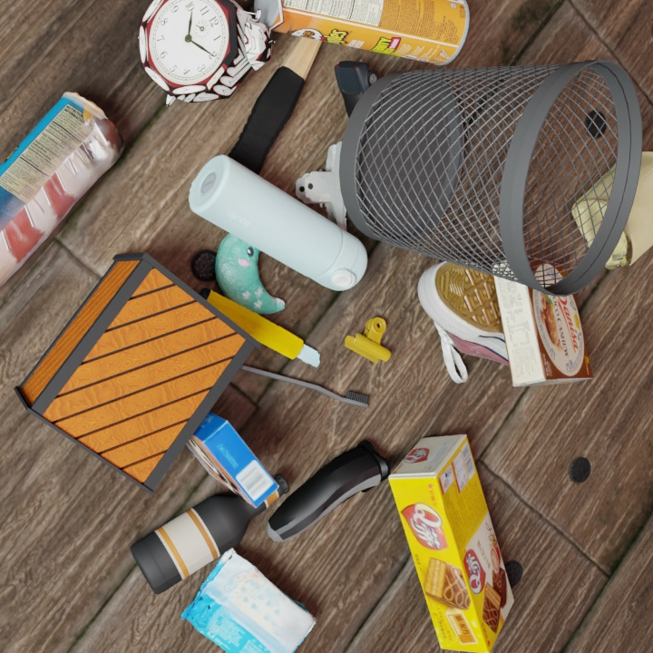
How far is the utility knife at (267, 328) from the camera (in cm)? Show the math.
Edge pixels: (201, 294), (319, 358)
Real span across the line of sight ~ 14.7 cm
Span in the image = sqrt((319 - 201)**2 + (358 - 294)**2) = 134 px
Focal length ~ 830 px
Depth = focal length * real span / span in the image = 830 * 14.7 / 134 = 91.1 cm
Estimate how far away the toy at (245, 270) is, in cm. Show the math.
Edge pixels: (227, 234), (265, 314)
Real span across the line of sight ~ 9.7 cm
Span in the image = sqrt((265 - 227)**2 + (314 - 234)**2) = 89 px
Depth = focal length * real span / span in the image = 830 * 9.7 / 89 = 90.5 cm
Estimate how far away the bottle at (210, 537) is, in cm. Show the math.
Edge pixels: (144, 577), (273, 500)
Real span across the line of sight ~ 16.2 cm
Span in the image = sqrt((273 - 144)**2 + (577 - 500)**2) = 150 px
Depth = focal length * real span / span in the image = 830 * 16.2 / 150 = 89.6 cm
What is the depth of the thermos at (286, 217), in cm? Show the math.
Edge pixels: (196, 175), (361, 279)
Real span across the line of sight ~ 20.5 cm
Span in the image = sqrt((361 - 196)**2 + (279 - 175)**2) = 195 px
Depth = focal length * real span / span in the image = 830 * 20.5 / 195 = 87.3 cm
